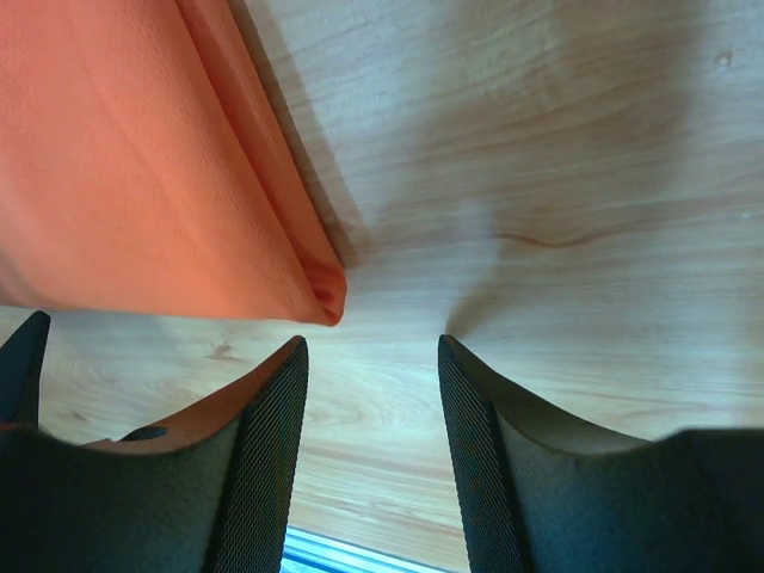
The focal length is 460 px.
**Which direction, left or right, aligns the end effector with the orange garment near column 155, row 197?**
left

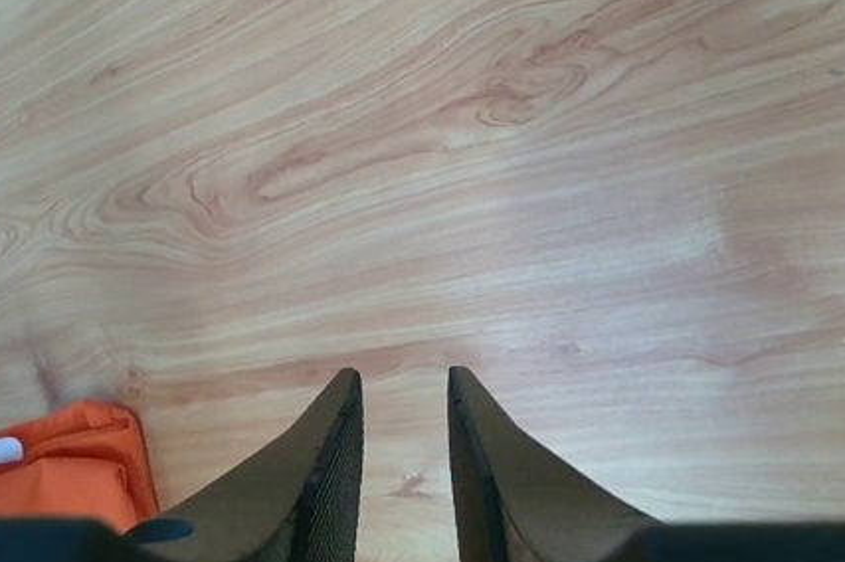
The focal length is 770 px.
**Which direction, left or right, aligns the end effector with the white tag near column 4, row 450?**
left

